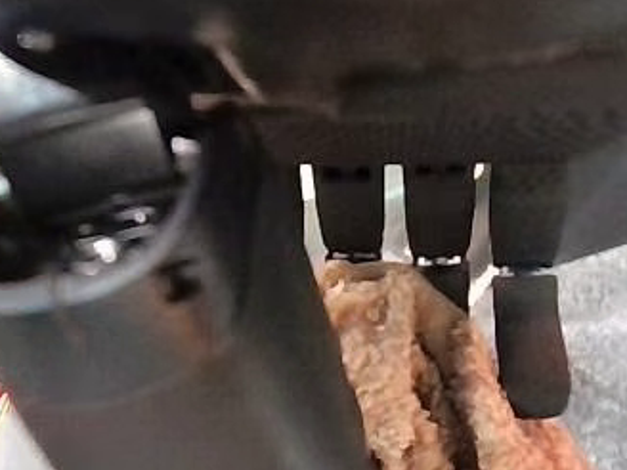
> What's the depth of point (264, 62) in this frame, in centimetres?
approximately 5.5 cm
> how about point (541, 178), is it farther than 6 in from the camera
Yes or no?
no
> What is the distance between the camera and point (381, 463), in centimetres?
approximately 8.8 cm
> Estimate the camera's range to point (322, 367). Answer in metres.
approximately 0.065 m
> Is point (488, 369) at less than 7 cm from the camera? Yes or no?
no
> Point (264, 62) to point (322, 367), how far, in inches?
approximately 1.3 in
